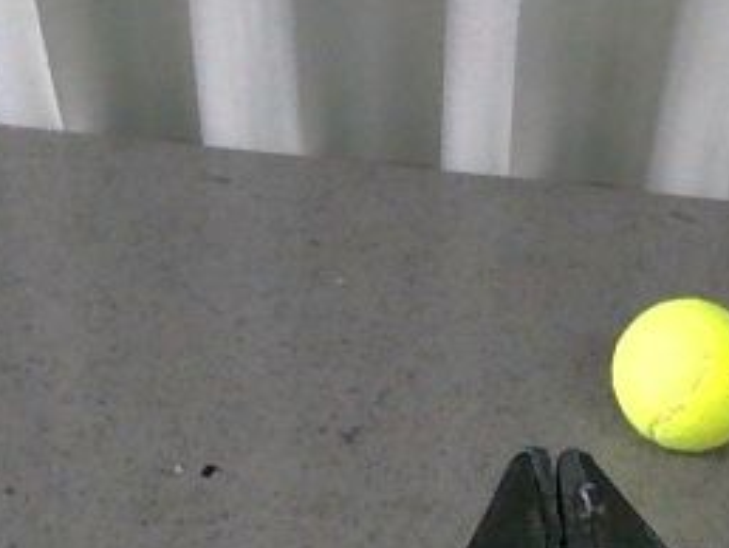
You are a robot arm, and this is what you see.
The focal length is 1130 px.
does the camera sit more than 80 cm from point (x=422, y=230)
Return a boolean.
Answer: False
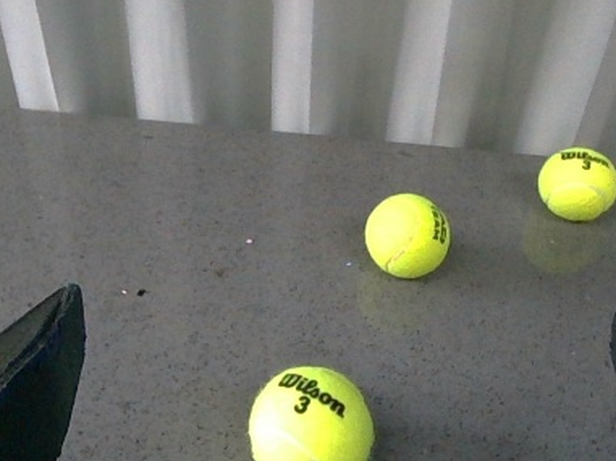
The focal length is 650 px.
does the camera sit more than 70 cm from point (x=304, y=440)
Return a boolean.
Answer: False
